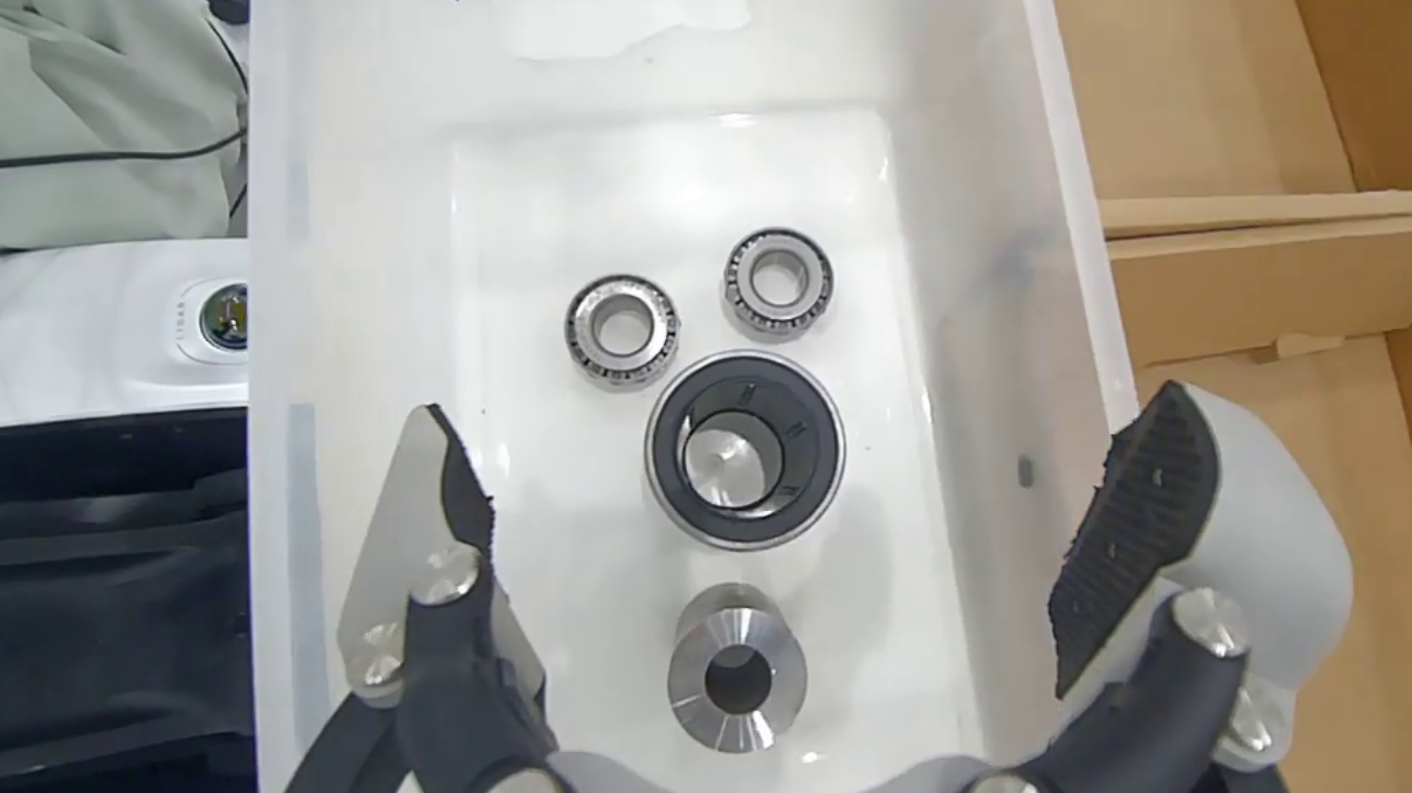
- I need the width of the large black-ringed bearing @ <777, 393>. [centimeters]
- I'd put it at 5cm.
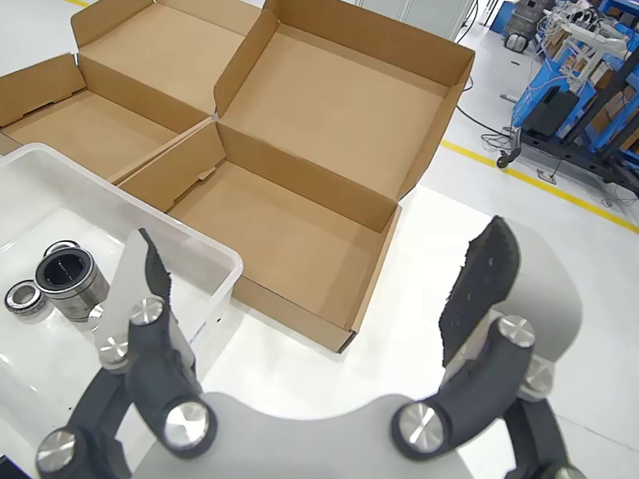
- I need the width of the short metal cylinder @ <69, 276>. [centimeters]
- I'd put it at 7cm.
